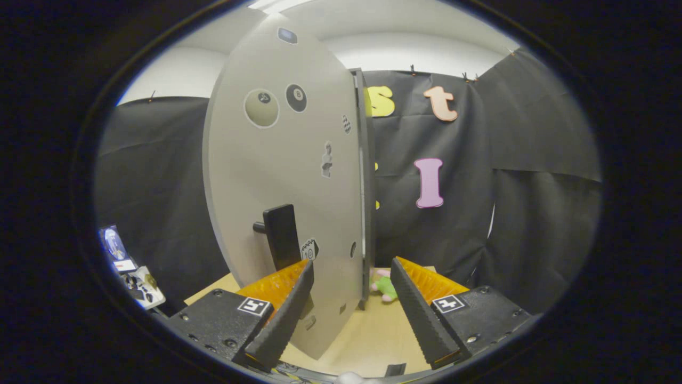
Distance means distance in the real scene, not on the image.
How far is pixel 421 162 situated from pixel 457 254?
0.709 meters

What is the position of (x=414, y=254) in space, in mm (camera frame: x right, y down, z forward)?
(424, 432, 947)

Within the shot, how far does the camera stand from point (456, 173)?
821mm

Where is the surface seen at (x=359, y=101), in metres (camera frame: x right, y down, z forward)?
(0.035, -0.275, 0.384)

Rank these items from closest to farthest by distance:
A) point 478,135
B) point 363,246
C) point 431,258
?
point 363,246
point 478,135
point 431,258

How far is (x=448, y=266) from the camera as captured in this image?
2.912 feet

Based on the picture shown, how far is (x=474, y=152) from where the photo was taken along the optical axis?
0.765 metres

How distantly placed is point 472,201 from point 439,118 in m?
0.591

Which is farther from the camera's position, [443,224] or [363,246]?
[443,224]

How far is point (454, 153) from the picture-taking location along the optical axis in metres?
0.810

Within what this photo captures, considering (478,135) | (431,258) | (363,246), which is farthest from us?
(431,258)

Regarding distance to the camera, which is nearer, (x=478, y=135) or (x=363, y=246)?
(x=363, y=246)

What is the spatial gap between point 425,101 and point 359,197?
2.912 ft

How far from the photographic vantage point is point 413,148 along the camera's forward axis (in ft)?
2.886

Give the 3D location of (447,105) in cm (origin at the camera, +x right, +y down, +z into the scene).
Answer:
(62.1, -61.7, 77.0)

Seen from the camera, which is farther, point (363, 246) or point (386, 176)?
point (386, 176)

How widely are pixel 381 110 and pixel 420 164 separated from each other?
17.18 inches

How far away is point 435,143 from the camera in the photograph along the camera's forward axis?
32.90 inches

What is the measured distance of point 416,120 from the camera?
850 millimetres

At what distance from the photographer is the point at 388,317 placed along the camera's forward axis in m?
0.478

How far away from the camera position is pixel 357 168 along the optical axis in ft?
1.301

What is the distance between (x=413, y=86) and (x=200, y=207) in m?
1.667

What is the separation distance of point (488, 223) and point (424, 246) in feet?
1.534
